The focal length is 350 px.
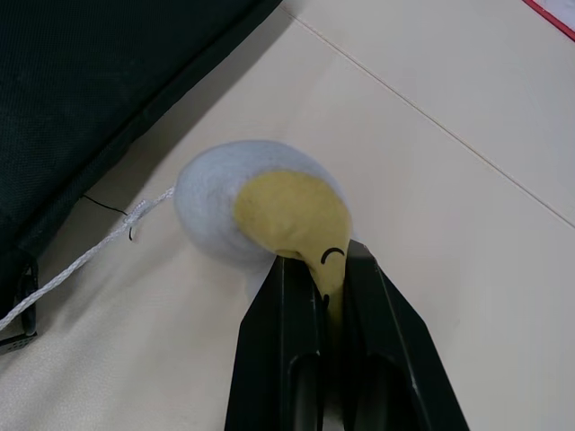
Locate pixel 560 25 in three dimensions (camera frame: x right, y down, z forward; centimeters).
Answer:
(21.6, -15.0, 28.0)

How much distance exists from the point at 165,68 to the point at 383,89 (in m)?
0.125

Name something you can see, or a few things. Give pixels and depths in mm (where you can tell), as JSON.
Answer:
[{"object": "white string", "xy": [91, 255]}, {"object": "white-and-yellow plush toy", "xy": [261, 202], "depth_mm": 73}]

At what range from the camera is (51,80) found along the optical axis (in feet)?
0.347

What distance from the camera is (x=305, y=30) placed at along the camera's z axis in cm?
19.9

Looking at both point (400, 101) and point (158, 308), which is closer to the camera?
point (158, 308)

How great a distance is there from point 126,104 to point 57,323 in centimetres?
7.6

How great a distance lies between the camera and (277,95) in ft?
0.570

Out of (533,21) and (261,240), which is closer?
(261,240)

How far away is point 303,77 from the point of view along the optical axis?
185mm

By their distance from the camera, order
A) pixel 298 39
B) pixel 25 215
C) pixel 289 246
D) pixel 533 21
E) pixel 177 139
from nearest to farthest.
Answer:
pixel 289 246
pixel 25 215
pixel 177 139
pixel 298 39
pixel 533 21

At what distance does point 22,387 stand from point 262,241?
0.100 meters

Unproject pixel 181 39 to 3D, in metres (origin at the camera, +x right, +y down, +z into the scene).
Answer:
(-0.041, -0.065, 0.132)

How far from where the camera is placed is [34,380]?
11.1 cm

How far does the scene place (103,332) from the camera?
0.119 m

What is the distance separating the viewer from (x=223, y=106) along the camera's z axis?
156 millimetres

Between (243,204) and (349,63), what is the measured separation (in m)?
0.152

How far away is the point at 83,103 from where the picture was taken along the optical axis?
0.358ft
